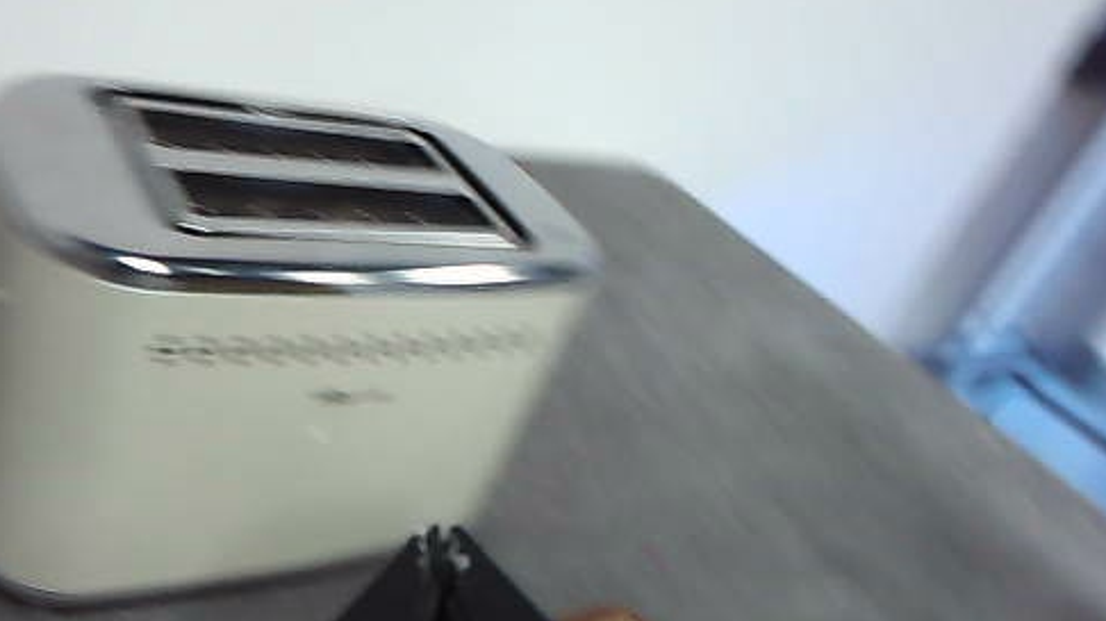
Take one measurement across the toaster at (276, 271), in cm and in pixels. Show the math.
Actual size ≈ 21.8 cm
Edges: (241, 579), (295, 105)
Size in the image = sqrt((295 - 241)^2 + (579 - 105)^2) = 477 px
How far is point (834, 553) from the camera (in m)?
0.65
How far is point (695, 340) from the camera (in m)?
0.84
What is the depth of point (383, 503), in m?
0.47
